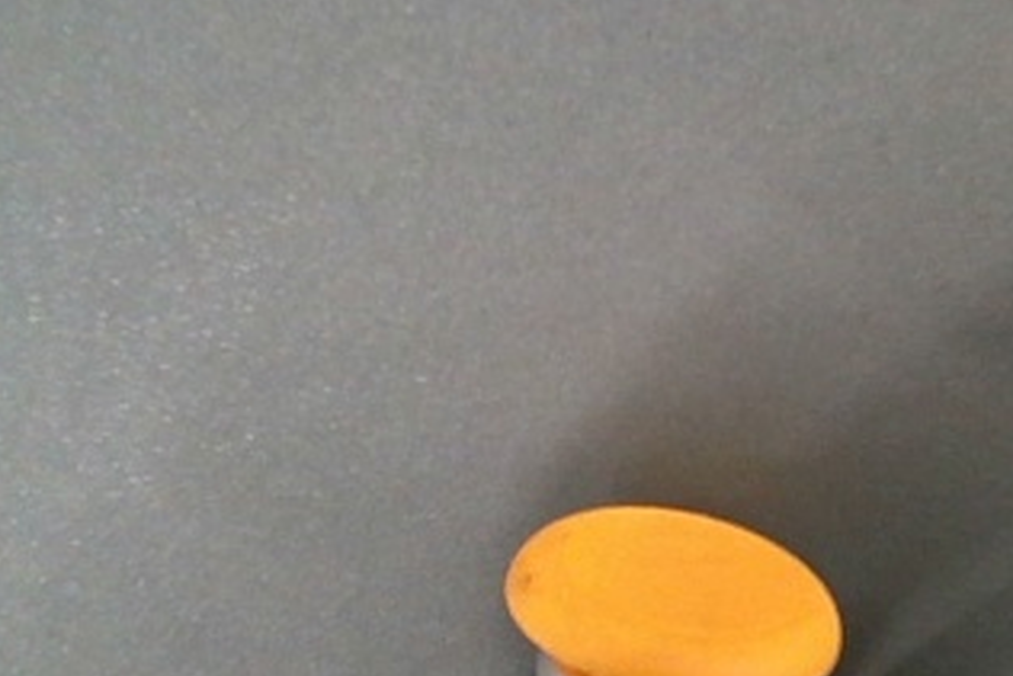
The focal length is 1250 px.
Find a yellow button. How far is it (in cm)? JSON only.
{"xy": [678, 610], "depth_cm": 13.7}
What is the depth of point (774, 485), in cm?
15.8
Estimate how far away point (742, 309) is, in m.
0.15
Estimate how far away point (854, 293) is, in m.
0.15
